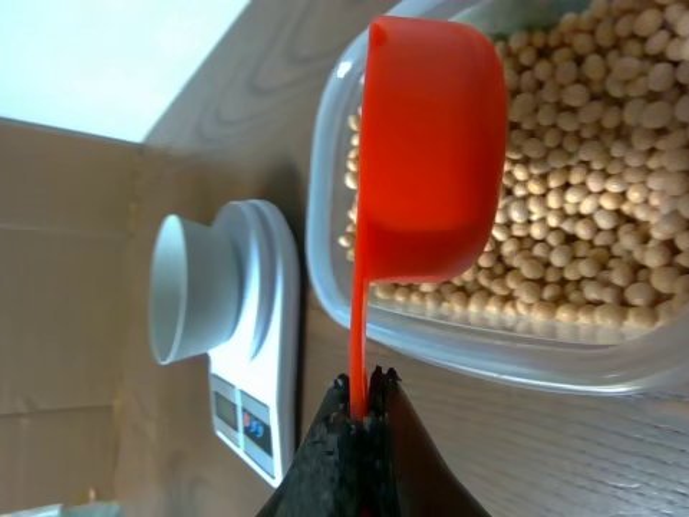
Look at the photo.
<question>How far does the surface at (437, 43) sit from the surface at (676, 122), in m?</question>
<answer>About 0.066 m</answer>
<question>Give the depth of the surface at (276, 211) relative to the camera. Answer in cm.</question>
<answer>About 37.8 cm</answer>
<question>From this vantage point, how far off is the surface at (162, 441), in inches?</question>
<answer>About 27.8 in</answer>
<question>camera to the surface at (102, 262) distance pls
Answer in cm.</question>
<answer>About 105.8 cm</answer>
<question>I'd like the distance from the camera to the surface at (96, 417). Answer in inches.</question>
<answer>About 41.2 in</answer>
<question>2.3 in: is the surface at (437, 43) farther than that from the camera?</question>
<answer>Yep</answer>
